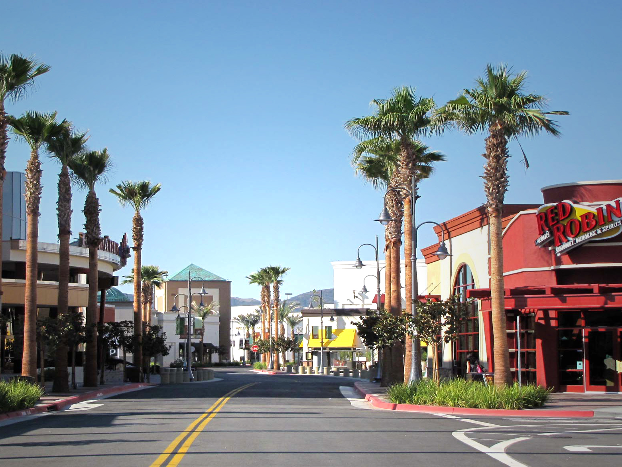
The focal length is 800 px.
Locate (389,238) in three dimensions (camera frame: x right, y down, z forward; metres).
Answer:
(3.76, 0.22, 38.32)

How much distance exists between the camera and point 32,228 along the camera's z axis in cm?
3060

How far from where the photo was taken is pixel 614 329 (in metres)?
29.4

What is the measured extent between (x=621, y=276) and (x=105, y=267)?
113ft

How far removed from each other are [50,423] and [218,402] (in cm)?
878

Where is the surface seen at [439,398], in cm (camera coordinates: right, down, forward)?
(375, 479, 2335)

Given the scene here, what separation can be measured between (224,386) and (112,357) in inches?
1016

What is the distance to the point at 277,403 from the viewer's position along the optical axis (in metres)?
26.8

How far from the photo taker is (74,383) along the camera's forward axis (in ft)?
119

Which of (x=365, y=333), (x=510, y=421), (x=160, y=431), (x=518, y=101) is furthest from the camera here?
(x=365, y=333)

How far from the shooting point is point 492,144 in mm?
25480

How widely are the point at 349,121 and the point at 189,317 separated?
24.3 metres

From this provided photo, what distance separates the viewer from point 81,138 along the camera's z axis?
3476 cm

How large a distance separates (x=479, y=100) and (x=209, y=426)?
13.9 metres

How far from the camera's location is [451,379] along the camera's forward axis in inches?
1033

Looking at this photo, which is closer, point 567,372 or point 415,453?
point 415,453

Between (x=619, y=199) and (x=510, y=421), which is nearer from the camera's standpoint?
(x=510, y=421)

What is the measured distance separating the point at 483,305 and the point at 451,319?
408 cm

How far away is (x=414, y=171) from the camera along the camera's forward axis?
31800mm

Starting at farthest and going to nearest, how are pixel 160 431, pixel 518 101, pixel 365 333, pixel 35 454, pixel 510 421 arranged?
pixel 365 333 → pixel 518 101 → pixel 510 421 → pixel 160 431 → pixel 35 454

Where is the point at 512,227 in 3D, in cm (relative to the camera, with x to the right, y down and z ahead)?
(822, -25, 3278)

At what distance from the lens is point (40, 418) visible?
21154 mm
